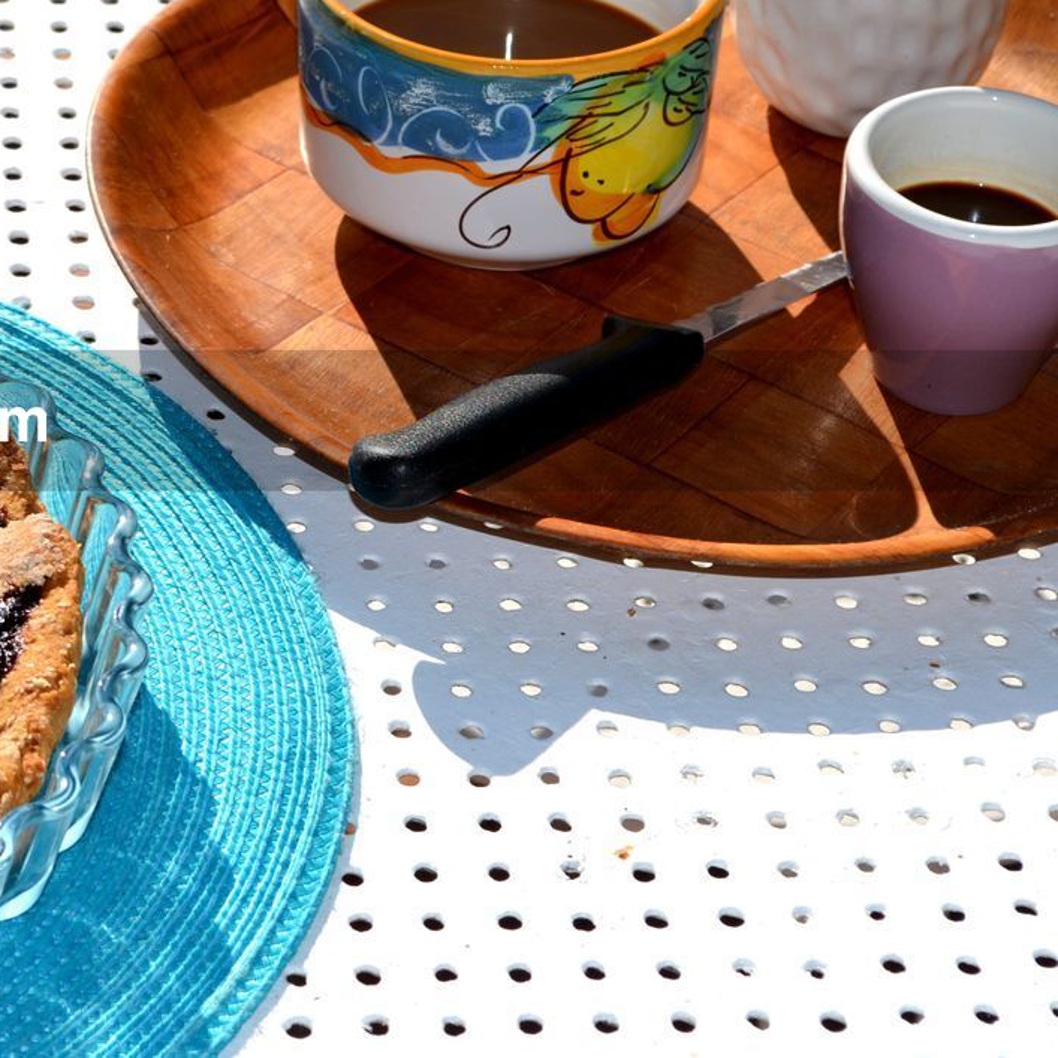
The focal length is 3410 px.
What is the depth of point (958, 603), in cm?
87.9
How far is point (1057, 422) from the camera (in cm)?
90.2
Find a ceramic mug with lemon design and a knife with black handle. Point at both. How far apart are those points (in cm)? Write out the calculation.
Ceramic mug with lemon design: pixel (508, 111), depth ≈ 89.3 cm
Knife with black handle: pixel (558, 397), depth ≈ 86.0 cm
Gap across the image ≈ 7.6 cm
Depth gap = 89.3 − 86.0 = 3.3 cm
Straight-line distance = √(gap across the image² + depth gap²) = √(7.6² + 3.3²) = 8.3 cm
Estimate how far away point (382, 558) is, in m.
0.89
